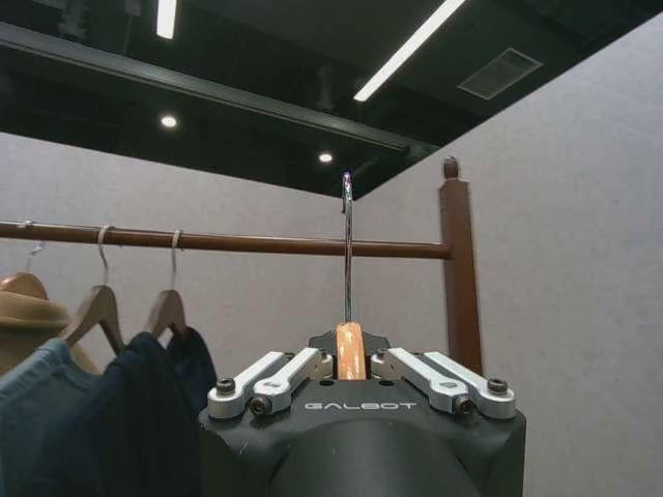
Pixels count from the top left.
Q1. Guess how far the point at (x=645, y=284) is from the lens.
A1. 82.3cm

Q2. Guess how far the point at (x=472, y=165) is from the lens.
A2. 126.0cm

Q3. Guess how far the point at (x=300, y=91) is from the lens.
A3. 341.1cm

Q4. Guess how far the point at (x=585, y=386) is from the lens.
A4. 89.5cm

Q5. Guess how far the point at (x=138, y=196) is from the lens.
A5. 162.7cm

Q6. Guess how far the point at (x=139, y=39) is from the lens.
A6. 290.4cm

